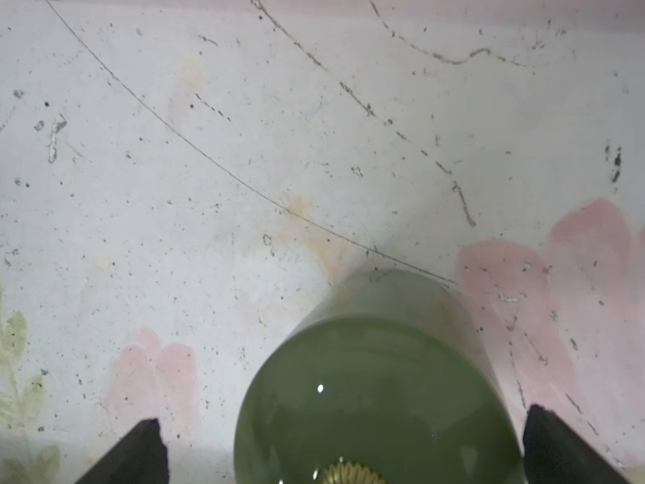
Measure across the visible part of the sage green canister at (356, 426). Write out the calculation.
Real size ≈ 6.6 cm
Endpoints: (236, 426), (512, 426)
Apparent size = 512 - 236 = 276 px
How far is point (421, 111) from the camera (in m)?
0.18
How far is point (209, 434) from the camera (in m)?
0.20
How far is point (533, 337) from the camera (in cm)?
17.0
